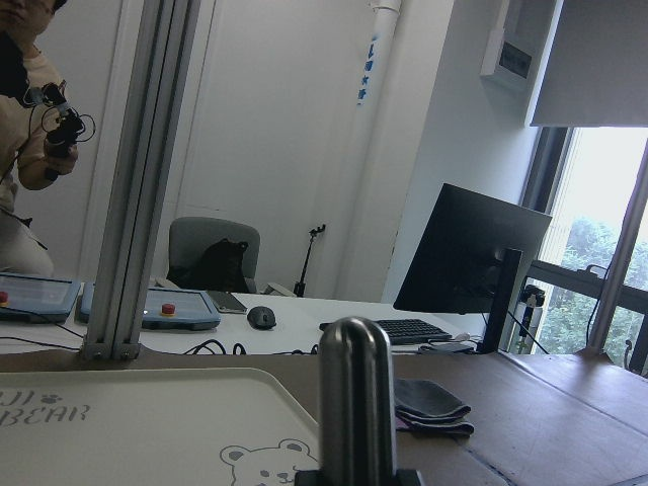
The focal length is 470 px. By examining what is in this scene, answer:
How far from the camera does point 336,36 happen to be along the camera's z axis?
2810mm

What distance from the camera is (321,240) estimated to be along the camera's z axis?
2.960 m

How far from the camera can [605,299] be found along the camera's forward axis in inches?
48.38

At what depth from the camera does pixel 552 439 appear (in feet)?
2.234

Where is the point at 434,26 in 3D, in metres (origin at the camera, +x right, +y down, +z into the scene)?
(0.560, -1.112, 2.390)

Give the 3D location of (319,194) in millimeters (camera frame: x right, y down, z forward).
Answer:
(-32, -324, 2998)

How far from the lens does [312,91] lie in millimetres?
2814

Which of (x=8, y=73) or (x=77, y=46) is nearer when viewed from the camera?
(x=8, y=73)

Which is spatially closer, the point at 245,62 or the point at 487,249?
the point at 487,249

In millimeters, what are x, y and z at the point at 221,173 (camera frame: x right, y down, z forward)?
(-581, -406, 2650)

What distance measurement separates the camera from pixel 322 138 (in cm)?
292.5

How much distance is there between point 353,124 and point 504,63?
0.863 meters

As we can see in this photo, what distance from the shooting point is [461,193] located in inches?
42.88

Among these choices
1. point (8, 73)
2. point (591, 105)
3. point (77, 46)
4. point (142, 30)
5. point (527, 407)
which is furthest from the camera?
point (591, 105)

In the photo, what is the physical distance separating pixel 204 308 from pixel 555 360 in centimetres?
85.6

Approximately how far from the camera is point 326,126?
291.6 centimetres

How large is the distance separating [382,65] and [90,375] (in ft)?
8.001

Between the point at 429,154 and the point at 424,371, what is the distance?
179.8 cm

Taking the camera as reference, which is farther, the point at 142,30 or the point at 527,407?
the point at 527,407

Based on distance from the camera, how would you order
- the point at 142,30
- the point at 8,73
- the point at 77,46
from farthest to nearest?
the point at 77,46, the point at 8,73, the point at 142,30

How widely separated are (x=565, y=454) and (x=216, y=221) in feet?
5.696

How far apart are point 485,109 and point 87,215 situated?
2.172 m

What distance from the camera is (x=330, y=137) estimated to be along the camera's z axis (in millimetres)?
2948
